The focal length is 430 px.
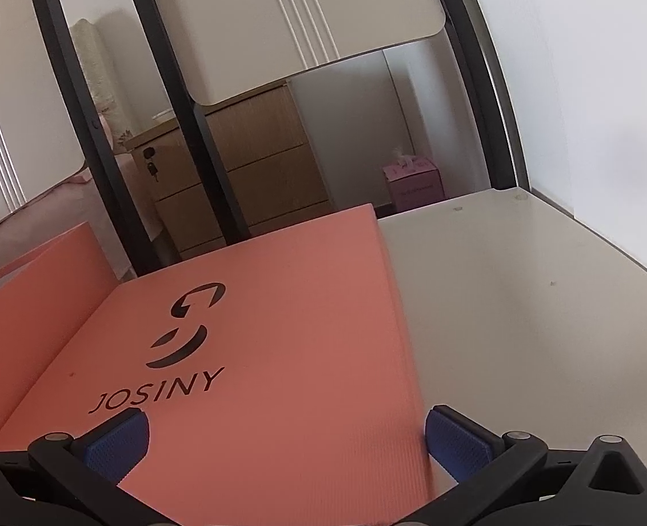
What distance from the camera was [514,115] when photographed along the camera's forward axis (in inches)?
15.77

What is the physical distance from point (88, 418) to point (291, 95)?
2.570 ft

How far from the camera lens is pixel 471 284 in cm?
28.2

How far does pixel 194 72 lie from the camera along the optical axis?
411 millimetres

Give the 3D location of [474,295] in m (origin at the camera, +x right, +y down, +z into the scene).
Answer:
(0.099, 0.019, 0.268)

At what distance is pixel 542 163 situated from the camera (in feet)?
1.202

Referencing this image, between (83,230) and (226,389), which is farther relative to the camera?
(83,230)

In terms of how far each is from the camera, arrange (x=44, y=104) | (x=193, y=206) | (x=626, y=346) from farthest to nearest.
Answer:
(x=193, y=206), (x=44, y=104), (x=626, y=346)

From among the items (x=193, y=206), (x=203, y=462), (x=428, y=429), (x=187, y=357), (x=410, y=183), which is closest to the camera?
(x=428, y=429)

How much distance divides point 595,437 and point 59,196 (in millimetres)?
927

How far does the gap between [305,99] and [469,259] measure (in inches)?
40.74

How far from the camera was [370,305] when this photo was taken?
216mm

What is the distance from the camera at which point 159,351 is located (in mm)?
269

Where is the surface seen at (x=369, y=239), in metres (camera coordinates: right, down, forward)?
(0.033, -0.017, 0.305)

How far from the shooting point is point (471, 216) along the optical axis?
1.258ft

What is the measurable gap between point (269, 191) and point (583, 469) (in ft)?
2.996

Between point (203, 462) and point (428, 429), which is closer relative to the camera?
point (428, 429)

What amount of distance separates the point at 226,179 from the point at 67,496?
430mm

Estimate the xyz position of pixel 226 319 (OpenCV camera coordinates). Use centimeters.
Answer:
(-6.5, 3.7, 27.9)

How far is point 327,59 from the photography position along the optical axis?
1.323ft

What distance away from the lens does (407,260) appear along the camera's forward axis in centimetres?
34.3

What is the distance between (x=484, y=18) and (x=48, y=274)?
1.669ft

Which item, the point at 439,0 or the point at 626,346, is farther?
the point at 439,0
